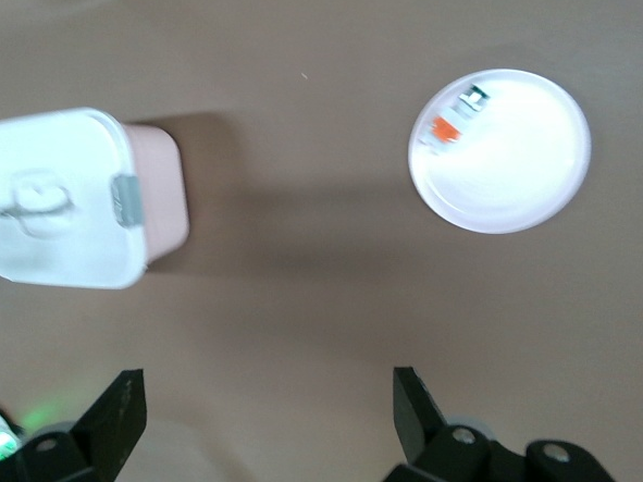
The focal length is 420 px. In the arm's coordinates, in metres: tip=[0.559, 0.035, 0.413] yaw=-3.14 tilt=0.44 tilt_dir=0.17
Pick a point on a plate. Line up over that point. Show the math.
Plate: pixel (516, 167)
Where the gripper would land: (424, 211)
Offset right in the image ≈ 0.101 m
Offset up in the image ≈ 0.059 m
Image right, in the arm's axes = (cos(yaw), sin(yaw)) = (cos(-3.14), sin(-3.14)) = (-1.000, -0.002)
Image up, in the arm's axes = (-sin(yaw), cos(yaw)) = (0.002, -1.000)
Move = offset right × image right + offset up × image up = 0.101 × (-1.000, -0.002) + 0.059 × (0.002, -1.000) = (-0.101, -0.059) m
Target = tip + move = (0.559, 0.035) + (-0.101, -0.059) = (0.458, -0.024) m
Distance to move = √((-0.101)² + (-0.059)²) = 0.117 m
Lined up before moving (within 0.02 m)? 0.117 ≥ 0.02, so no
